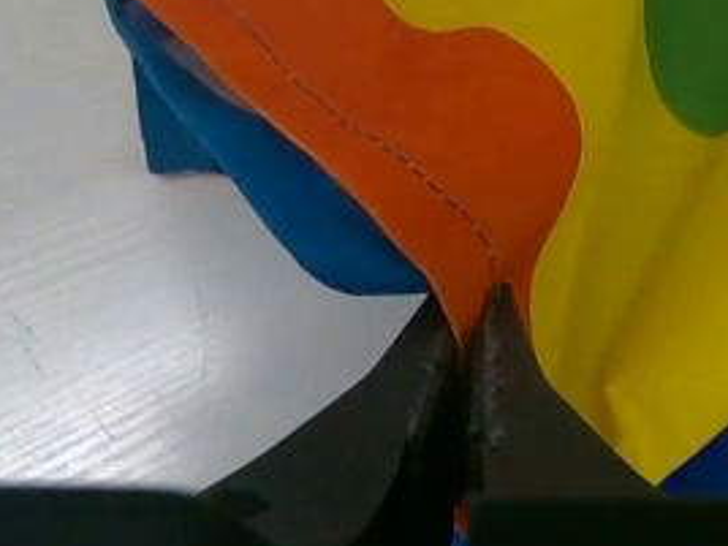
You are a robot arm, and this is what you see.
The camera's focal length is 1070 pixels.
What depth would a depth sensor at the camera report for point (x=262, y=61), in centimeters?
Answer: 18.7 cm or so.
I'd like the distance from the camera to point (x=427, y=389). I need it in centimeters.
Answer: Somewhere near 10.7 cm.
What's the range from the camera to point (x=69, y=55), in centimeters?
Answer: Close to 36.7 cm.
Camera-to-point (x=164, y=354) range, in centimeters?
Answer: Depth: 35.8 cm.
Point (x=324, y=460) is how far from the camera, in centimeters?
Answer: Its depth is about 8.8 cm.
what depth is point (x=525, y=224) at
I need it in centimeters.
Answer: Maybe 16.5 cm.
Camera-to-point (x=455, y=148) range, in centimeters?
Answer: Approximately 17.3 cm.
